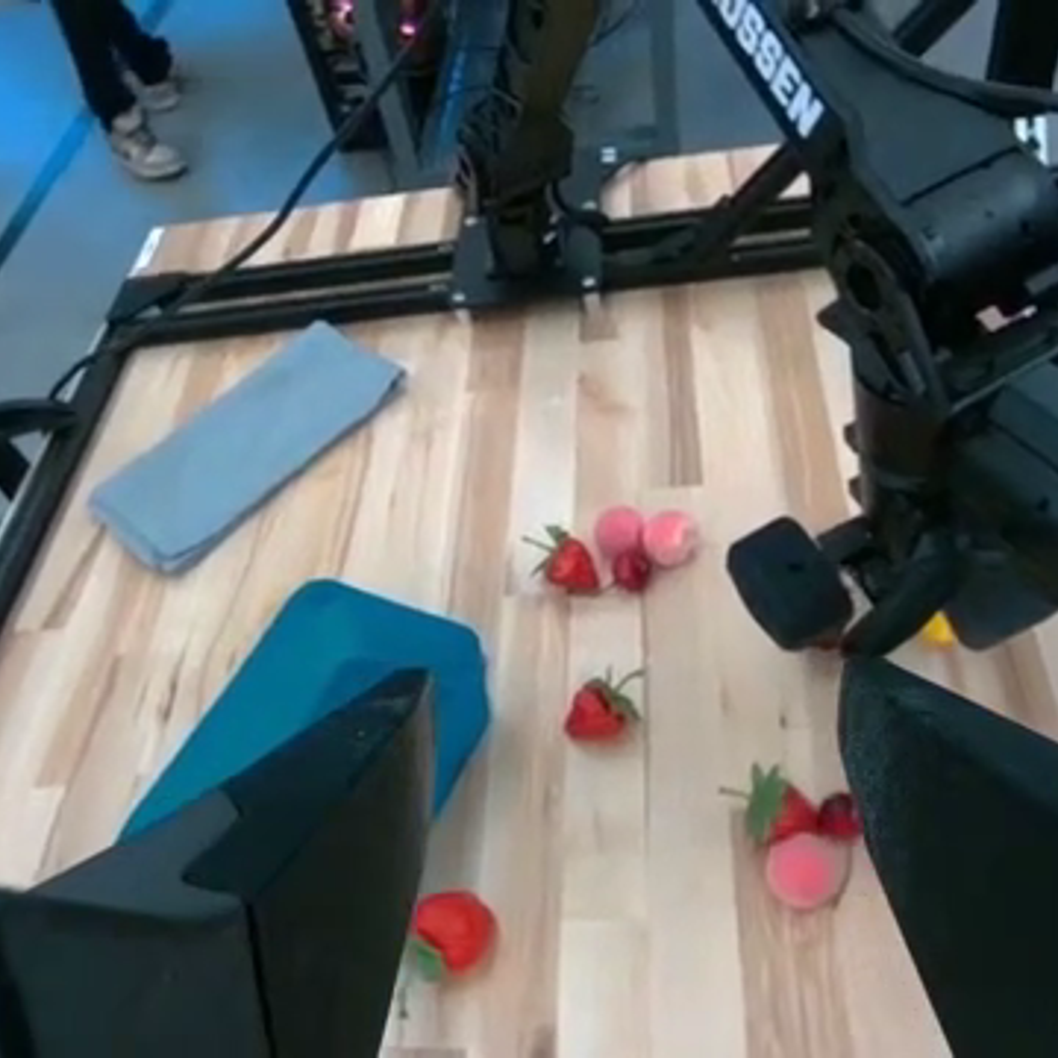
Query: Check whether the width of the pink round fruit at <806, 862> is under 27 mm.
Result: No.
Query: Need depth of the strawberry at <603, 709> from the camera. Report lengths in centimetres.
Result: The strawberry at <603, 709> sits about 52.2 cm away.
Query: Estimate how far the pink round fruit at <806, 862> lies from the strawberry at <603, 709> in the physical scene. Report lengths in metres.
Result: Roughly 0.130 m.
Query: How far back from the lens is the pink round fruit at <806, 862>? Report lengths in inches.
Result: About 17.9 in from the camera.
